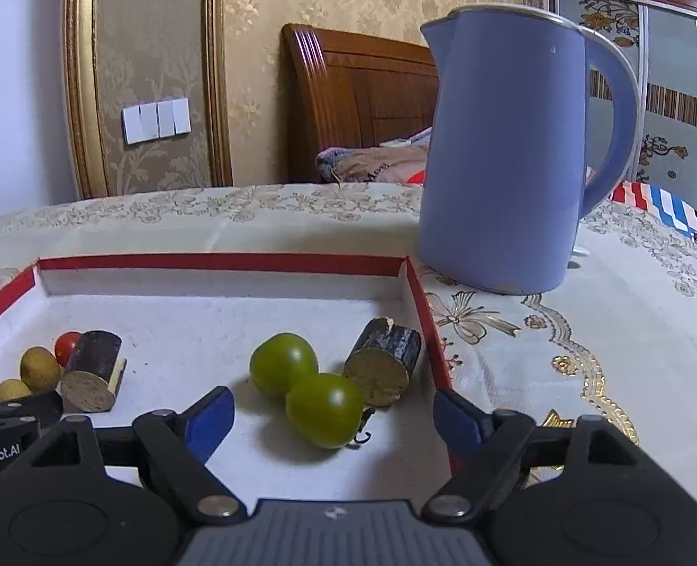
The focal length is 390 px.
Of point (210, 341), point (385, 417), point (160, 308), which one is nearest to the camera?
point (385, 417)

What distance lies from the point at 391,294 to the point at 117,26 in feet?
2.991

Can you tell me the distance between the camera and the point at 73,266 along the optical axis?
272 millimetres

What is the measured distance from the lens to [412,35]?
1425 millimetres

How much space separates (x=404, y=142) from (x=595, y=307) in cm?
112.4

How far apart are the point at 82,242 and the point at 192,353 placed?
0.917ft

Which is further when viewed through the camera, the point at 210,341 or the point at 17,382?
the point at 210,341

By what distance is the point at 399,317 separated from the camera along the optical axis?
0.865 ft

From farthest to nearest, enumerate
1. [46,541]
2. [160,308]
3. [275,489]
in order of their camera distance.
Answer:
[160,308], [275,489], [46,541]

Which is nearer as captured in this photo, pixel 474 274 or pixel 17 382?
pixel 17 382

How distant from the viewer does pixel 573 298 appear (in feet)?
0.988

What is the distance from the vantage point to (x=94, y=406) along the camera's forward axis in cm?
17.7

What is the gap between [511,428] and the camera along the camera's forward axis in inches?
3.34

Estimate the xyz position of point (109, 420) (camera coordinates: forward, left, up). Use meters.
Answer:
(0.176, 0.129, -0.074)

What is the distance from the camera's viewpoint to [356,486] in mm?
156

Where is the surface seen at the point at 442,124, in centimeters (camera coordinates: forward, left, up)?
(30.7, -7.9, 13.4)

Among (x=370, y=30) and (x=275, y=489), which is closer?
(x=275, y=489)

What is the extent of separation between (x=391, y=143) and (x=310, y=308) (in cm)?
112.1

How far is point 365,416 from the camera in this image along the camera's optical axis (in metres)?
0.188

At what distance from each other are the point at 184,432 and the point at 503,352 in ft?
0.670

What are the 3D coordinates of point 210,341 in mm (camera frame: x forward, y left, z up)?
(240, 88, -37)

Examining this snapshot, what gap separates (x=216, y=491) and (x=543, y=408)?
193 millimetres

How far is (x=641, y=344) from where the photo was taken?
242mm
